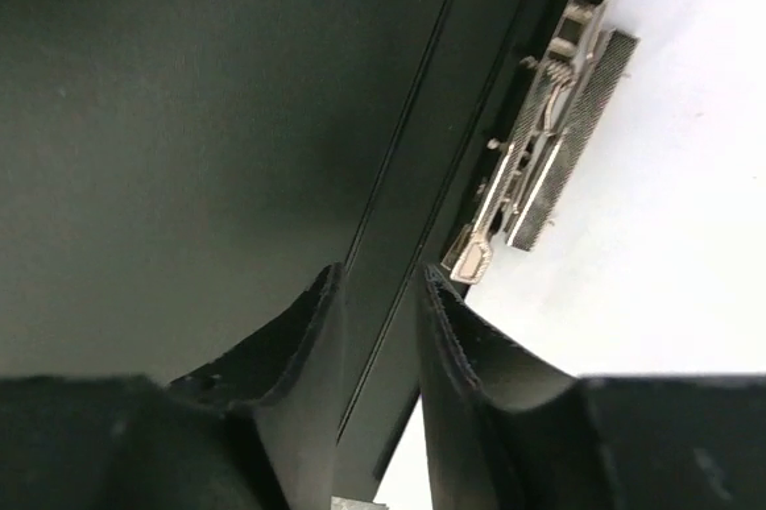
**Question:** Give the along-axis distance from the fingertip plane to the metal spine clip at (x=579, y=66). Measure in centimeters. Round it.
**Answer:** Approx. 5cm

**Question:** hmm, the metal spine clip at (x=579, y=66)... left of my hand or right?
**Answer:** Right

